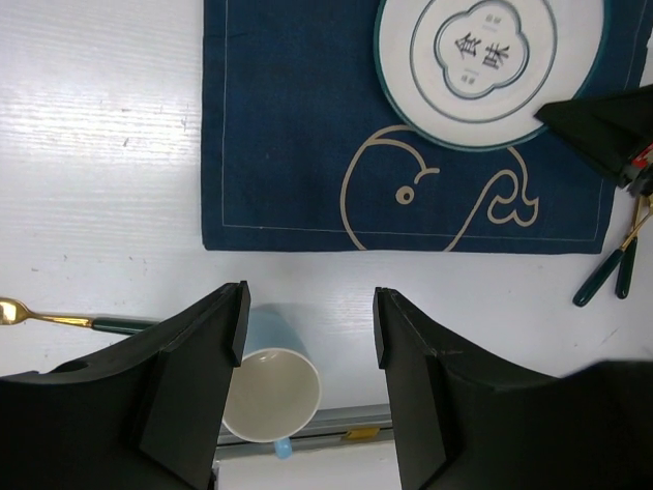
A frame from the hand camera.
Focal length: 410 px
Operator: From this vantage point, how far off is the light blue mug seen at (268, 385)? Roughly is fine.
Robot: About 33 cm
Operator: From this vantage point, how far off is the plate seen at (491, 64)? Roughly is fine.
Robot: About 35 cm
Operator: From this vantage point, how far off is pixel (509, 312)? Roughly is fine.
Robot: About 48 cm
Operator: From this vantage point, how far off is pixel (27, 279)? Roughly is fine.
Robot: About 34 cm
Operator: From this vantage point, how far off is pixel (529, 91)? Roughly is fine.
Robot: About 35 cm
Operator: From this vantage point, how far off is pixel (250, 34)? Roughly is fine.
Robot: About 34 cm
